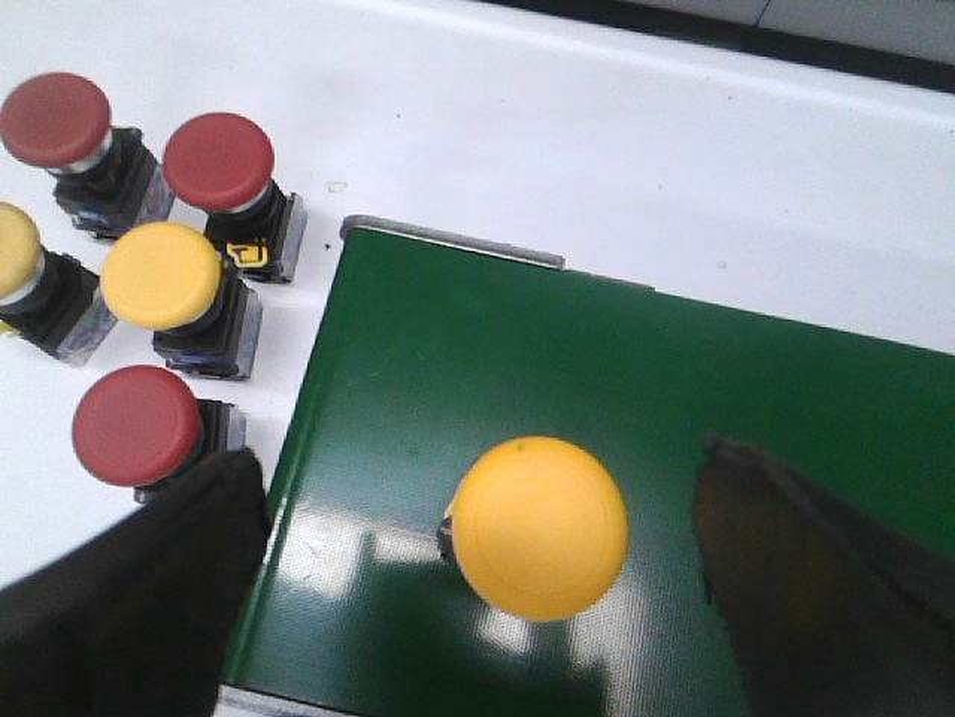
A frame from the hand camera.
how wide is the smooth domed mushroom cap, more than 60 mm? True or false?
False.
